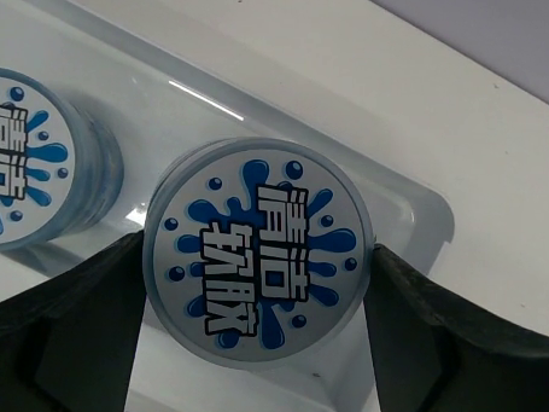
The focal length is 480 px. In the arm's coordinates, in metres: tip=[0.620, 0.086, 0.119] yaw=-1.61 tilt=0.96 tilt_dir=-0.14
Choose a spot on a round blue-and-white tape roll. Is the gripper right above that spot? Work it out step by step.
Round blue-and-white tape roll: at (257, 248)
Going straight down, the gripper lands at: (255, 250)
Error right in the picture ≈ -0.002 m
Error up in the picture ≈ 0.002 m
Picture right, in the arm's axes = (cos(yaw), sin(yaw)) = (cos(-1.61), sin(-1.61)) = (-0.039, -0.999)
Picture up, in the arm's axes = (-sin(yaw), cos(yaw)) = (0.999, -0.039)
Move = error right * picture right + error up * picture up = -0.002 * (-0.039, -0.999) + 0.002 * (0.999, -0.039) = (0.002, 0.002) m
Target = tip + move = (0.620, 0.086) + (0.002, 0.002) = (0.622, 0.088) m
Length of the move = sqrt(0.002^2 + 0.002^2) = 0.003 m
Lined up (within 0.02 m)? 0.003 < 0.02, so yes
